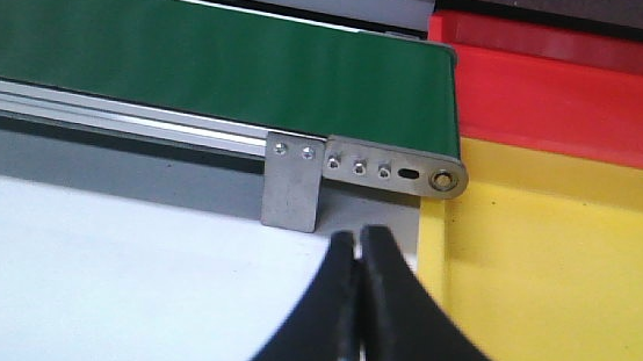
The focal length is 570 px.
Input: Side offset from my fingertips to the green belt at (x=340, y=102)? Don't use digits.
Output: Left by fourteen millimetres.
Input: Side offset from my fingertips to the yellow tray at (x=580, y=269)? Don't use digits.
Output: Right by one hundred thirty-four millimetres.
Input: If the end effector travels 99 millimetres straight along where it's pointed, does it stop short of the green belt at (x=340, y=102)? Answer yes or no.
Output: Yes.
Input: I need the approach-axis distance from the fingertips to the yellow tray at (x=580, y=269). Don't use digits.
Output: Two hundred two millimetres.
